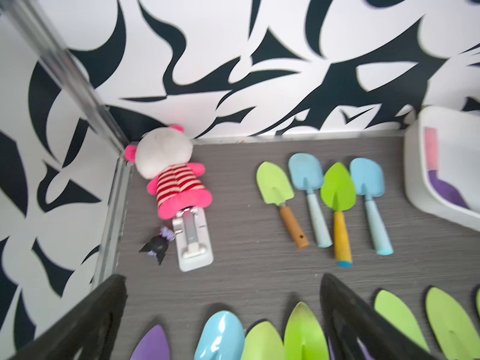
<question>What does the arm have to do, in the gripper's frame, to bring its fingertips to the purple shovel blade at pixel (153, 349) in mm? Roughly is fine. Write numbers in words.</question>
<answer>Left one hundred eight millimetres, then down three hundred six millimetres, then forward one hundred twelve millimetres</answer>
